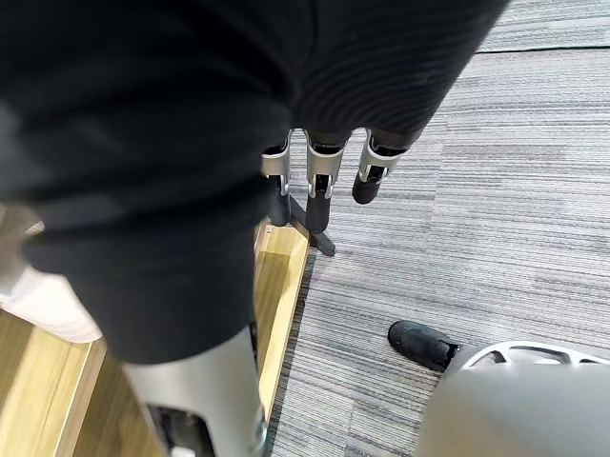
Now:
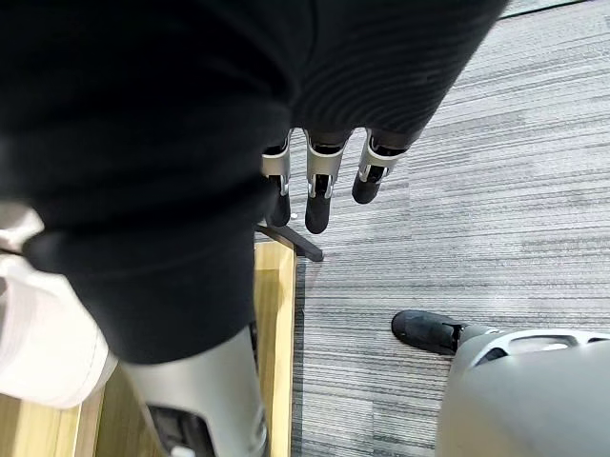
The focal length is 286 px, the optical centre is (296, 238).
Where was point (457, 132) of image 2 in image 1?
[495, 155]
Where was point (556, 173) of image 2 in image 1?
[584, 216]
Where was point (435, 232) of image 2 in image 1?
[450, 250]
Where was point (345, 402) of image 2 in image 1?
[328, 395]
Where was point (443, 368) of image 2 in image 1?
[430, 383]
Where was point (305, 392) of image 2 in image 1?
[291, 378]
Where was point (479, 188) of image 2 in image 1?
[505, 216]
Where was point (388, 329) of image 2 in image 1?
[384, 335]
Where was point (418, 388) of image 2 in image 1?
[402, 397]
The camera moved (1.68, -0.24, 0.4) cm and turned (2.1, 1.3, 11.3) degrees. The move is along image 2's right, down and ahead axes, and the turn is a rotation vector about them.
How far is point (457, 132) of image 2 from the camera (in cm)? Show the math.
Same point in image 1: (495, 155)
Lens distortion: small
Corrected for the turn = (495, 155) rotated by (-2.1, -1.3, -11.3) degrees = (465, 132)
Parallax in x = 465 − 457 = 8 px, too small to triangulate
Estimated depth ≈ 56.5 cm
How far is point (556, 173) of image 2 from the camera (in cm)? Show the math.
Same point in image 1: (584, 216)
Lens distortion: small
Corrected for the turn = (584, 216) rotated by (-2.1, -1.3, -11.3) degrees = (561, 173)
Parallax in x = 561 − 556 = 5 px, too small to triangulate
Estimated depth ≈ 49.0 cm
